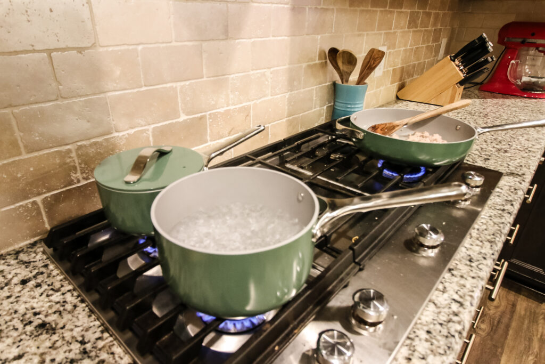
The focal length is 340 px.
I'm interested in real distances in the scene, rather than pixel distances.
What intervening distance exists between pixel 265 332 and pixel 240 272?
0.31 feet

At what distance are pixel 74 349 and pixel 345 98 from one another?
1039 mm

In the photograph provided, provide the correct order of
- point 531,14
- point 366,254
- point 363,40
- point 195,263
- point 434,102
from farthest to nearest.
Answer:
point 531,14, point 434,102, point 363,40, point 366,254, point 195,263

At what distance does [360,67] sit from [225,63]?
2.22 ft

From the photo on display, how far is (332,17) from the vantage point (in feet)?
3.56

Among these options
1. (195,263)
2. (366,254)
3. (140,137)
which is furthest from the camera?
(140,137)

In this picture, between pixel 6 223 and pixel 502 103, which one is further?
pixel 502 103

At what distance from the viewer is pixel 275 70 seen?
96cm

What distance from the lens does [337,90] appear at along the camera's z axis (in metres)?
1.18

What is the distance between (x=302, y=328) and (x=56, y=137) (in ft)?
1.69

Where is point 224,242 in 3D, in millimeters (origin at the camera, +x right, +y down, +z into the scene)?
(-62, 78, 439)

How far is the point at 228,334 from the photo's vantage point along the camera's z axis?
1.39 ft

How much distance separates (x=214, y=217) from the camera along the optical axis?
51 cm

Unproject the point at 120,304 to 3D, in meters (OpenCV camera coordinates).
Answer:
(-0.19, 0.16, 0.43)

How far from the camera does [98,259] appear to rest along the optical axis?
21.2 inches

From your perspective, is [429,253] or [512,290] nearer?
[429,253]

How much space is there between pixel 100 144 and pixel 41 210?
0.51 ft

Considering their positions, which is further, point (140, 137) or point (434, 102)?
point (434, 102)

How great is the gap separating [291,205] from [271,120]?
0.55m

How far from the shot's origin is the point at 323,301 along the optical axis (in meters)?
0.46

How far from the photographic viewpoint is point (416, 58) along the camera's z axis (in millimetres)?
1768

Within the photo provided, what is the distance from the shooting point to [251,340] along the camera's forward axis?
15.0 inches

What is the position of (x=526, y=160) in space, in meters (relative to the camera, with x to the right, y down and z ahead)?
(0.73, -0.06, 0.97)
